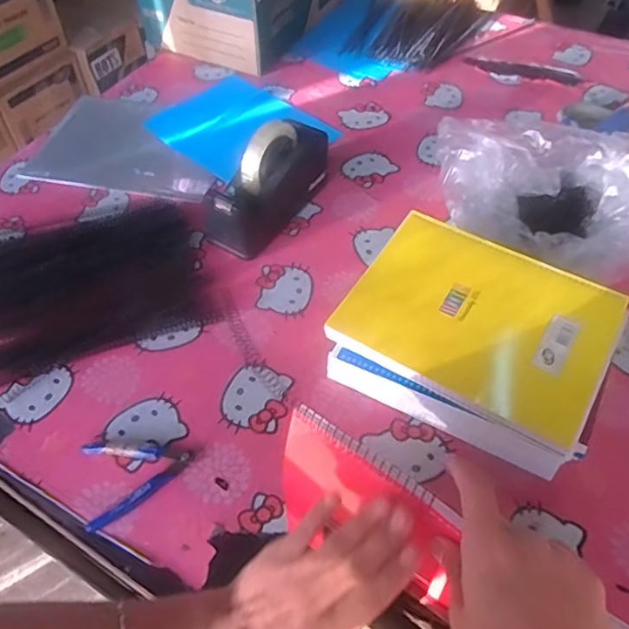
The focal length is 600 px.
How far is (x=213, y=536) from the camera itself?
23.16 inches

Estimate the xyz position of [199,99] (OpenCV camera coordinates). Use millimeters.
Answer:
(-211, -395, 1062)

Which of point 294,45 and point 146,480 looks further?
point 294,45

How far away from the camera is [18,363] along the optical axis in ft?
2.321

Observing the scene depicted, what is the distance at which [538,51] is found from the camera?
45.23 inches

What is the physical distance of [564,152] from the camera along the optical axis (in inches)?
32.37

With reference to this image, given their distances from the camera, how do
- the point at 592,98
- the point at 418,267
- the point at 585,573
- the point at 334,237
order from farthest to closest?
the point at 592,98, the point at 334,237, the point at 418,267, the point at 585,573

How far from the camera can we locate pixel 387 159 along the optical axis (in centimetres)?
95.1

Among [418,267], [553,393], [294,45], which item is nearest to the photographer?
[553,393]

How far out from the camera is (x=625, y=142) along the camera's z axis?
81.1 cm

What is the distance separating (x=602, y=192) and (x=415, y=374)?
0.419 meters

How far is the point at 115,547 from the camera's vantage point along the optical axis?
579 mm

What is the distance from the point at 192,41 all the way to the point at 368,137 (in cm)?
43.2

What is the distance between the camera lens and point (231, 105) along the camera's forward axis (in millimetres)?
1039

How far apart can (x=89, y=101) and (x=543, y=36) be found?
901 millimetres

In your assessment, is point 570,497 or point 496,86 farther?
point 496,86

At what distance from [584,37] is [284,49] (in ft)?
1.993

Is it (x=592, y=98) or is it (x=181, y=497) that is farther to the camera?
(x=592, y=98)

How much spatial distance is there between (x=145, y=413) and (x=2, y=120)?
1.871 m

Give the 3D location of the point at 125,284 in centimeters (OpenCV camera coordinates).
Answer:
(-24.9, -4.0, 77.8)

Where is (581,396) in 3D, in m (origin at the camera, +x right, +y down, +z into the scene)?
(0.251, 0.076, 0.577)

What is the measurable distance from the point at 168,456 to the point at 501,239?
481mm

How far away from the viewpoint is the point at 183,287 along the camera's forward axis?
775 millimetres
